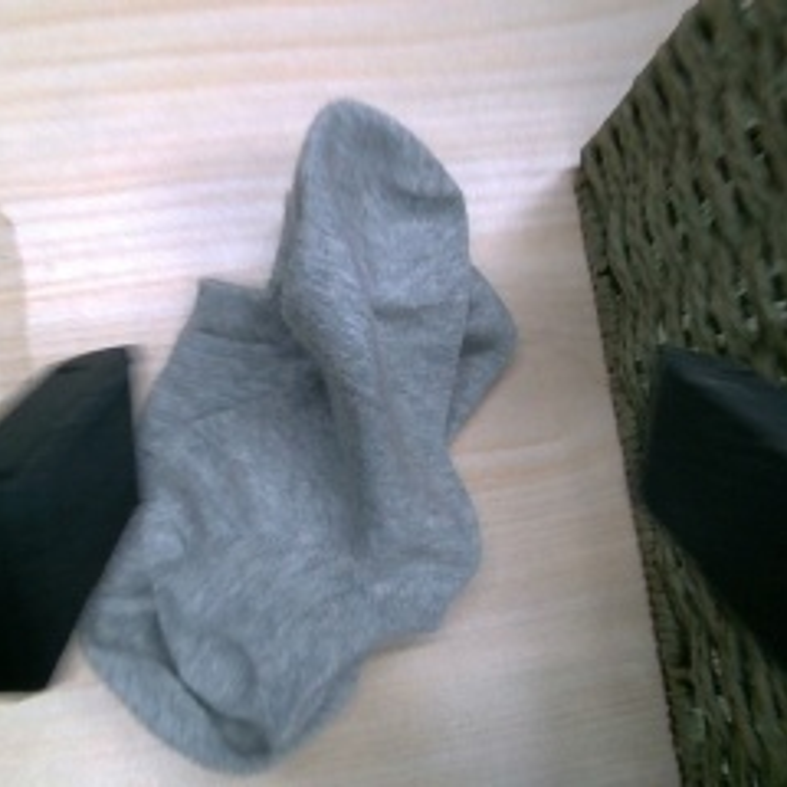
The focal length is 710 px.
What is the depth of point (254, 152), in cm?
20.2
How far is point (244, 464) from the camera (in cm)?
18.8
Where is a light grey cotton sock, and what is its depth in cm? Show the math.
Location: (296, 559)
Edges: (153, 397), (462, 485)
Span in the image = √((462 - 153)² + (485 - 397)²) = 321 px
True span ≈ 8.5 cm
Depth = focal length × true span / span in the image = 710 × 8.5 / 321 = 18.8 cm
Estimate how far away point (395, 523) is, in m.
0.185
